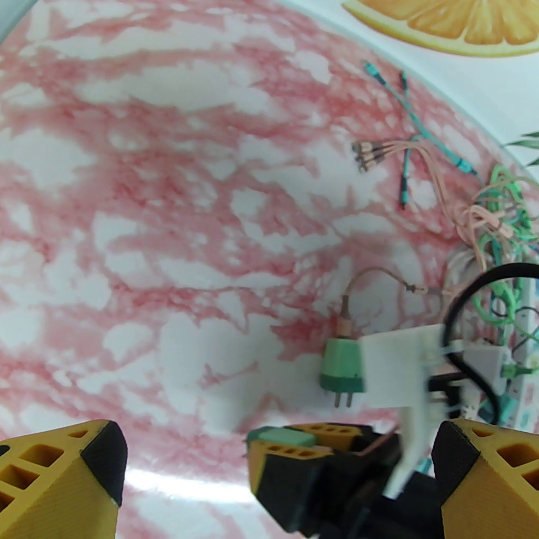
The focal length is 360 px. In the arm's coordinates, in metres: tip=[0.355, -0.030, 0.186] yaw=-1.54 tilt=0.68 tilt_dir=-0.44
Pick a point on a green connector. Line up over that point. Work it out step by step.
Green connector: pixel (342, 362)
Going straight down, the gripper lands at: (174, 358)
Error right in the image ≈ 0.132 m
Error up in the image ≈ -0.006 m
Image right, in the arm's axes = (cos(yaw), sin(yaw)) = (cos(-1.54), sin(-1.54)) = (0.031, -1.000)
Image up, in the arm's axes = (-sin(yaw), cos(yaw)) = (1.000, 0.031)
Move = error right * image right + error up * image up = 0.132 * (0.031, -1.000) + (-0.006) * (1.000, 0.031) = (-0.002, -0.132) m
Goal = tip + move = (0.355, -0.030) + (-0.002, -0.132) = (0.353, -0.162) m
Length of the move = sqrt((-0.002)^2 + (-0.132)^2) = 0.132 m
Lined up before moving (within 0.02 m)? 0.132 >= 0.02, so no
